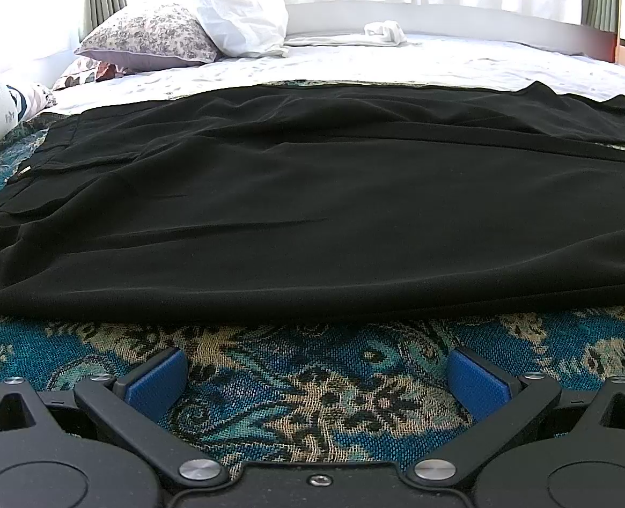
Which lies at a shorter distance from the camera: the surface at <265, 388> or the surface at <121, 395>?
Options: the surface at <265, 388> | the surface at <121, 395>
the surface at <121, 395>
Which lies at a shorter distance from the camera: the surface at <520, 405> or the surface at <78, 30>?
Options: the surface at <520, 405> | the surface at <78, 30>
the surface at <520, 405>
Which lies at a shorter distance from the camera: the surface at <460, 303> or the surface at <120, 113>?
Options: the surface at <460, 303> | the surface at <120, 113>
the surface at <460, 303>
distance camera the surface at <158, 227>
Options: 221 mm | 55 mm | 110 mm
221 mm
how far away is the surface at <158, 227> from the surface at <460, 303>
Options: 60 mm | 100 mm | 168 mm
168 mm
